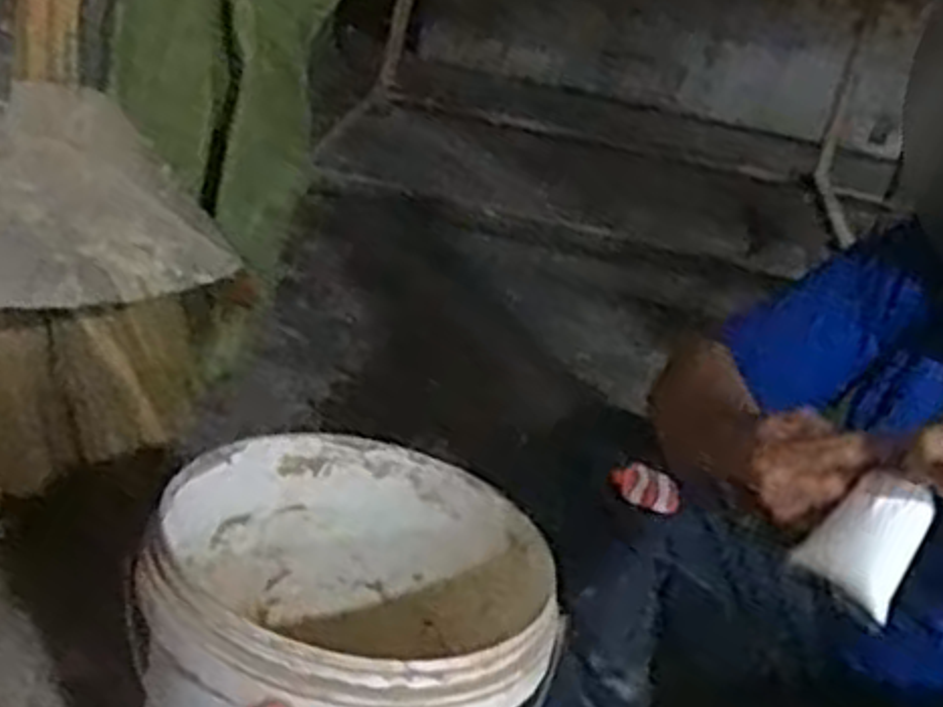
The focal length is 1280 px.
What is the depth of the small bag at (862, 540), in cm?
80.2
